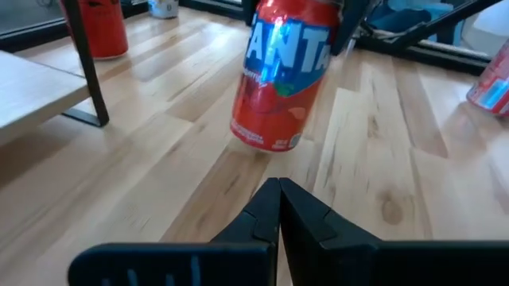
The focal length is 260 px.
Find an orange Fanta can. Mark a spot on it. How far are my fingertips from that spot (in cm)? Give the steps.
Where the fingertips would meet: pixel (280, 190), depth ≈ 11.0 cm
Orange Fanta can: pixel (280, 75), depth ≈ 17.8 cm
Forward = object depth - fingertip depth = 17.8 - 11.0 = 6.8 cm
Right of the fingertips ≈ 0.7 cm
Down from the fingertips ≈ -6.7 cm
Distance = √(forward² + right² + down²) = √(6.8² + 0.7² + (-6.7)²) = 9.6 cm
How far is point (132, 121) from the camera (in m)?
0.258
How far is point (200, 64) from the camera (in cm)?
37.4
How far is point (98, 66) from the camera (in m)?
0.333
